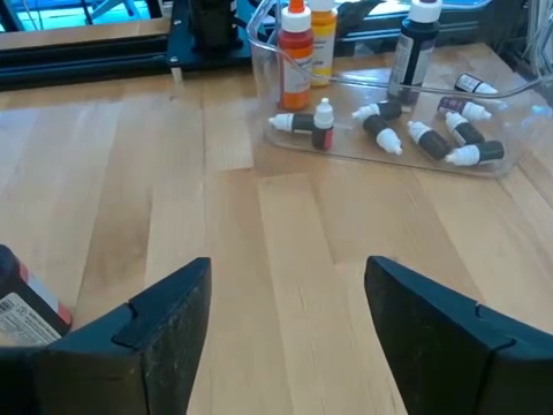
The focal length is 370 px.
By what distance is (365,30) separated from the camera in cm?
45.0

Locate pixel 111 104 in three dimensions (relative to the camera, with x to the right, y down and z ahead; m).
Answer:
(-0.192, -0.120, 0.425)

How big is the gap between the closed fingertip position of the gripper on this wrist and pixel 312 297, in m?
0.158

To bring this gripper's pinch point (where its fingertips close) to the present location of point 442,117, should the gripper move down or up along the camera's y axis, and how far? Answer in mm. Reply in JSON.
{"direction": "up", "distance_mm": 92}

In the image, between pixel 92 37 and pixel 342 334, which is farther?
pixel 92 37

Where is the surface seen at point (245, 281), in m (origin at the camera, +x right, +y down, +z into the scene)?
(-0.022, 0.054, 0.269)

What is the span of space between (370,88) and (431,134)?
0.068 metres

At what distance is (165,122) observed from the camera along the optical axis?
399mm

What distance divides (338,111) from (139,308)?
28.6cm

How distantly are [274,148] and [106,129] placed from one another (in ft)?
0.604

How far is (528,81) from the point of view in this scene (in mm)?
404

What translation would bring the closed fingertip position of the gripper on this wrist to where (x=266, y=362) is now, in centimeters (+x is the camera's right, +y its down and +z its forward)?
(-1.1, 7.6, 12.1)

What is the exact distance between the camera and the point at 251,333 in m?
0.243

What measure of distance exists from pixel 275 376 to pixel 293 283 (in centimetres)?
6.6

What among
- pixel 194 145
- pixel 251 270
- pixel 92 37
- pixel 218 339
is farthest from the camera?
pixel 92 37

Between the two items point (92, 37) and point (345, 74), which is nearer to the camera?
point (345, 74)

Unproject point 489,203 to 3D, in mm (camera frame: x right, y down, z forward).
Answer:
(177, -3, 319)

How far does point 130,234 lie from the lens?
0.298 meters

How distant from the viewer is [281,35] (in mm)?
347

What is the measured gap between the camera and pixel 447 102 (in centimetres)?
29.1

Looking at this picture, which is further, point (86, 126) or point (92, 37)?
point (92, 37)

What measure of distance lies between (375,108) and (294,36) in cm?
10.4

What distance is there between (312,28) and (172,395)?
14.89 inches

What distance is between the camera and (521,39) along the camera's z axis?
1.360ft

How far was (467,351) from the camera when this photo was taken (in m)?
0.065

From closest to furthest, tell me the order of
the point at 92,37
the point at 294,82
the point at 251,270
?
the point at 251,270, the point at 294,82, the point at 92,37

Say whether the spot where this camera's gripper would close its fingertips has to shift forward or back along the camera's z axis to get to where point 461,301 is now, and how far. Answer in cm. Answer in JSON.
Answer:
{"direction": "back", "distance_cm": 3.2}
